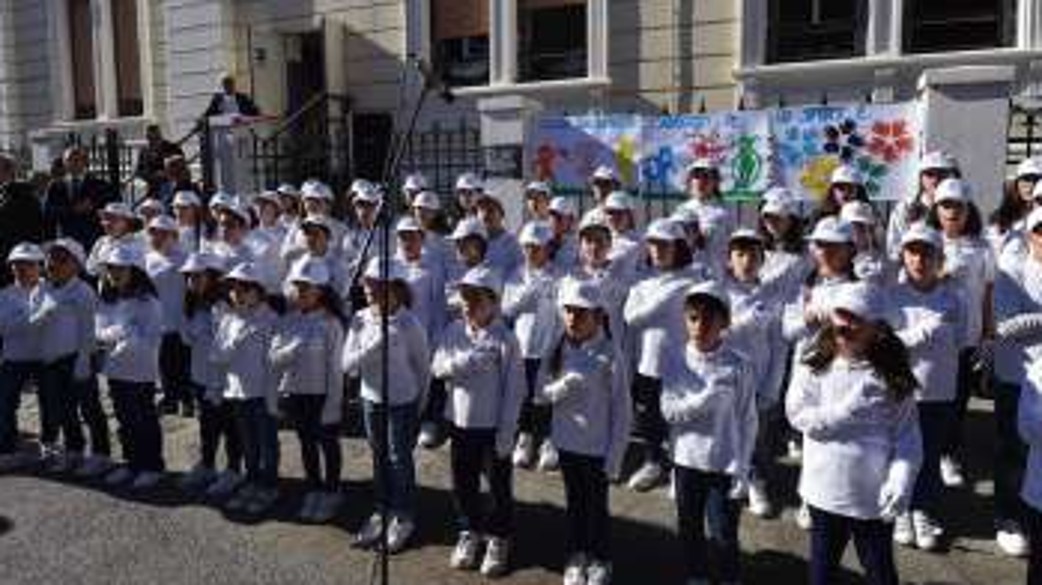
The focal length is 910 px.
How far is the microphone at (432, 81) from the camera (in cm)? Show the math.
Edges: (409, 55), (452, 103)
Actual size across the line of sight: about 22.5 cm
Apparent size = sqrt((452 - 409)^2 + (103 - 55)^2) = 64 px
Depth = focal length * actual size / apparent size = 910 * 22.5 / 64 = 319.9 cm
